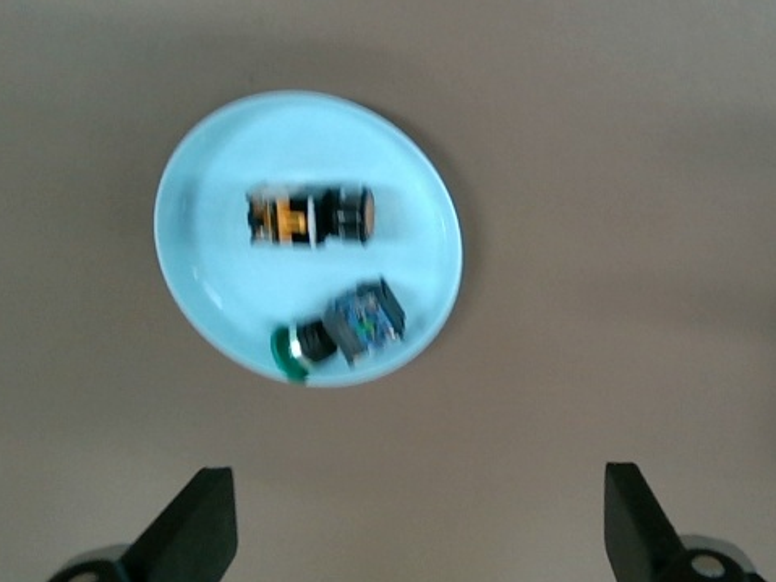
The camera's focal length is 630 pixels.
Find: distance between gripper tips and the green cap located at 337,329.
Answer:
Roughly 8.7 inches.
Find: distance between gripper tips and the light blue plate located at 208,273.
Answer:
Roughly 11.2 inches.
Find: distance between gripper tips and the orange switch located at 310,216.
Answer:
Roughly 8.2 inches.
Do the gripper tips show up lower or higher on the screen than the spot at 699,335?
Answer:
Lower.
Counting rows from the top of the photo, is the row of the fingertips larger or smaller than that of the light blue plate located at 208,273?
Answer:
Larger.
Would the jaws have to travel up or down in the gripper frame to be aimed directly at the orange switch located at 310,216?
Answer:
Up.
